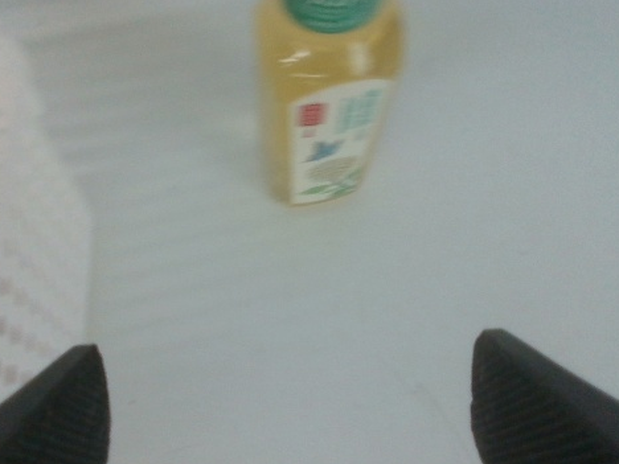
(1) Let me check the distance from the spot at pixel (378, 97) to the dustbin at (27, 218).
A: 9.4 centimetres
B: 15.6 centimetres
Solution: B
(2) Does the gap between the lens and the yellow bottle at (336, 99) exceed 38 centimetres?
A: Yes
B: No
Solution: B
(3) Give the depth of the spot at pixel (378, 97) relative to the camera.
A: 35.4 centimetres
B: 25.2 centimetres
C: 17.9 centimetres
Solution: B
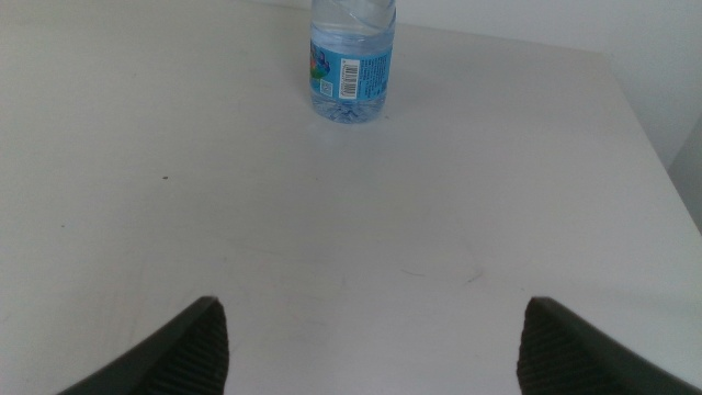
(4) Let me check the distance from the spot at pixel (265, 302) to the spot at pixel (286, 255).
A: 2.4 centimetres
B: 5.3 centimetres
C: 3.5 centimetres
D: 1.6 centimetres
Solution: C
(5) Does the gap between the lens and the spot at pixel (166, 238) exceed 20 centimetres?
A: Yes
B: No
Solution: A
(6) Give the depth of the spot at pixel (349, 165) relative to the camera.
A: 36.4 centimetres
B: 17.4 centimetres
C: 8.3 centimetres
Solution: A
